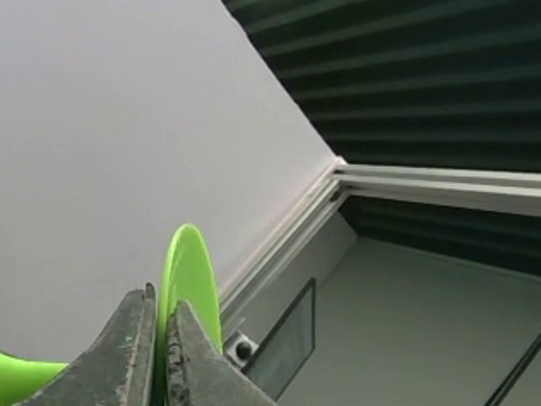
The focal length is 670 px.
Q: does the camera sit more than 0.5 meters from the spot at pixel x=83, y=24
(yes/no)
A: Yes
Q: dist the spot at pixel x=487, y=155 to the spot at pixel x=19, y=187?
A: ~2.48 meters
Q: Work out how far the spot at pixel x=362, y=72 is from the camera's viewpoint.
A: ~3.09 meters
